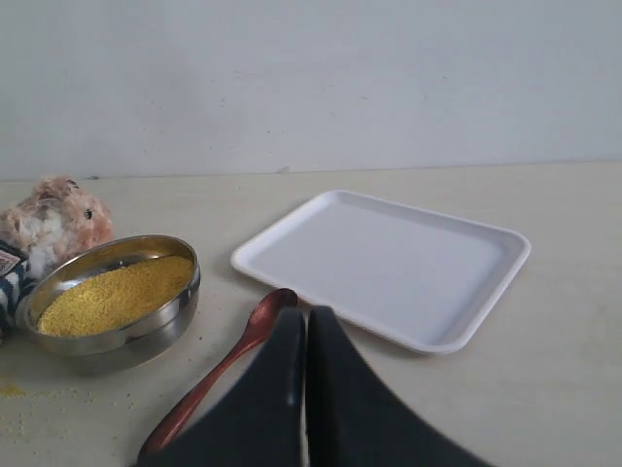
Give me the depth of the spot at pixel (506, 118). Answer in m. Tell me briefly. That's 0.610 m.
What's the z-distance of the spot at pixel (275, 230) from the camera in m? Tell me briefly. Around 0.552 m.
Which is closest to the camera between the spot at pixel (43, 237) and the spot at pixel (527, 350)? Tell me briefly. The spot at pixel (527, 350) is the nearer one.
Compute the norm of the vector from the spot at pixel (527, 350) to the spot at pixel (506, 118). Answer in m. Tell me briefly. About 0.345 m, straight-line.
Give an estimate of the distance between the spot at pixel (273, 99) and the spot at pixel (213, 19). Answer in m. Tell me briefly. About 0.126 m apart.
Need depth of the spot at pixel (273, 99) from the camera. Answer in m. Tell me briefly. Somewhere near 0.664 m.
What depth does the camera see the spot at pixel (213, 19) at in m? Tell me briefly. 0.624 m.
